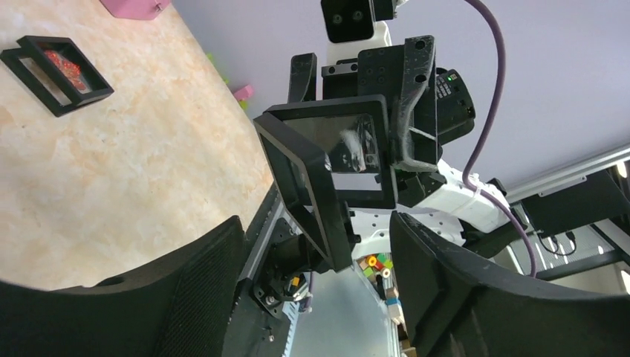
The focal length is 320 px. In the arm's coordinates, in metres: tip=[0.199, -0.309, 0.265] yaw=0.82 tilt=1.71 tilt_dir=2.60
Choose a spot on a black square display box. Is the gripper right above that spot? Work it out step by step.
Black square display box: at (36, 44)
Spot straight below the gripper: (320, 220)
Offset right in the picture ≈ -0.175 m
Offset up in the picture ≈ 0.206 m
Picture right, in the arm's axes = (cos(yaw), sin(yaw)) = (cos(0.82), sin(0.82)) = (0.682, 0.731)
Picture up, in the arm's axes = (-sin(yaw), cos(yaw)) = (-0.731, 0.682)
Move = offset right × picture right + offset up × picture up = -0.175 × (0.682, 0.731) + 0.206 × (-0.731, 0.682) = (-0.270, 0.013) m
Target = tip + move = (0.199, -0.309) + (-0.270, 0.013) = (-0.071, -0.296) m
Distance to move = √((-0.270)² + 0.013²) = 0.270 m
Lined up (within 0.02 m)? 0.270 ≥ 0.02, so no
